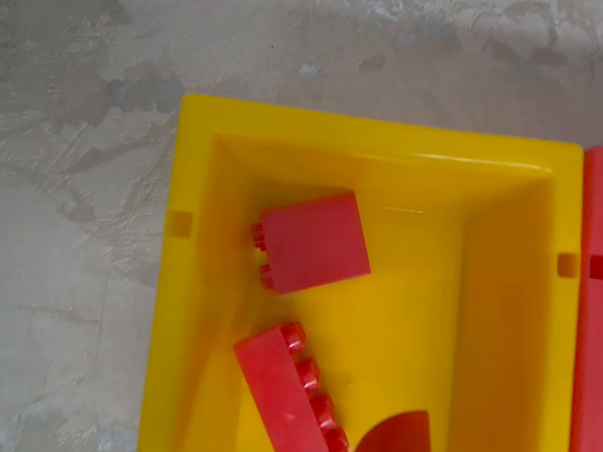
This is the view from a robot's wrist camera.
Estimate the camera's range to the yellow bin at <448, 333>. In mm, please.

Roughly 194 millimetres.

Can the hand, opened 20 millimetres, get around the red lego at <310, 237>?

No.

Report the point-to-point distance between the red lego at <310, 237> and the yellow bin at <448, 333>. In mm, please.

Roughly 81 millimetres.

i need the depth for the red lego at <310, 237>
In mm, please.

Roughly 159 millimetres.

